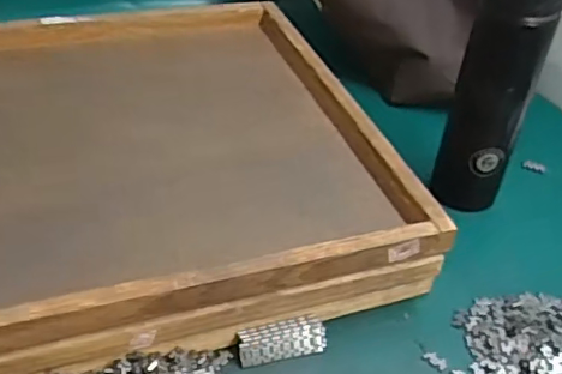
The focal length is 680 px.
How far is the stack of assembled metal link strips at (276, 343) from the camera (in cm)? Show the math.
Edges: (236, 350), (326, 332)
Real size ≈ 6.7 cm
Size in the image = √((326 − 236)² + (350 − 332)²) = 92 px
Distance from the camera = focal length × real size ÷ size in the image = 680 × 6.7 ÷ 92 = 49.5 cm
